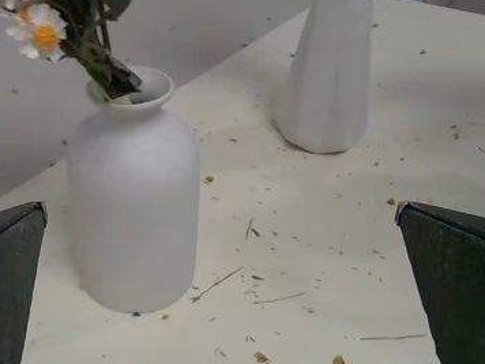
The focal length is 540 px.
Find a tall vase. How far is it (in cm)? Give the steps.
Position in the image: (134, 154)
Edge pixels: (70, 190), (198, 190)
Size in the image = 198 − 70 = 128 px
Physical size ≈ 6.9 cm
Distance = focal length × physical size ÷ size in the image = 540 × 6.9 ÷ 128 = 29.1 cm
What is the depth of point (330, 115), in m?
0.440
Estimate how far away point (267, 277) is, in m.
0.352
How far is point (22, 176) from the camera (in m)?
0.437
